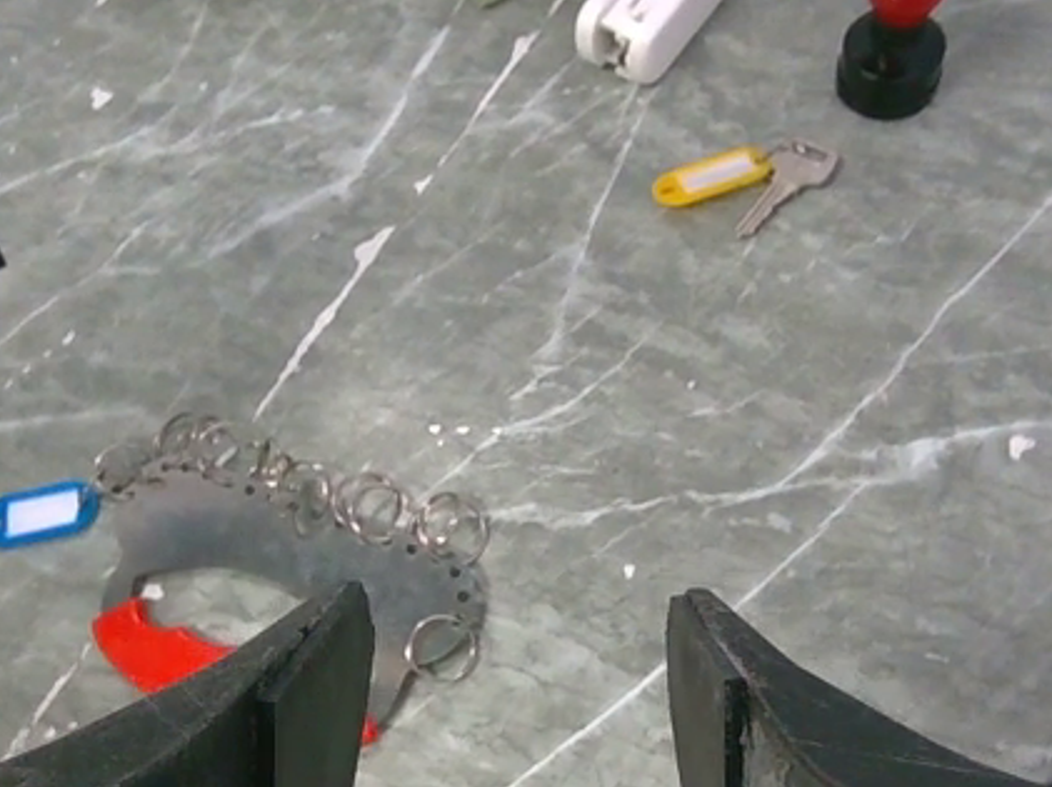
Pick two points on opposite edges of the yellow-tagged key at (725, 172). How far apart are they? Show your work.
Physical span ≈ 4.7 cm
Edges: (656, 195), (768, 158)
Span in the image = √((768 − 656)² + (195 − 158)²) = 118 px
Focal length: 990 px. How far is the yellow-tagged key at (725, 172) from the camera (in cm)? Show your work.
Distance = focal length × physical span ÷ span in the image = 990 × 4.7 ÷ 118 = 39.4 cm
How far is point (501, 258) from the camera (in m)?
0.399
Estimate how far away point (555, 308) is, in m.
0.386
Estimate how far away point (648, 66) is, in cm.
40.7
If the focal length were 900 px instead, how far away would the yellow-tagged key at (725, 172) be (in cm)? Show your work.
Distance = focal length × physical span ÷ span in the image = 900 × 4.7 ÷ 118 = 35.8 cm
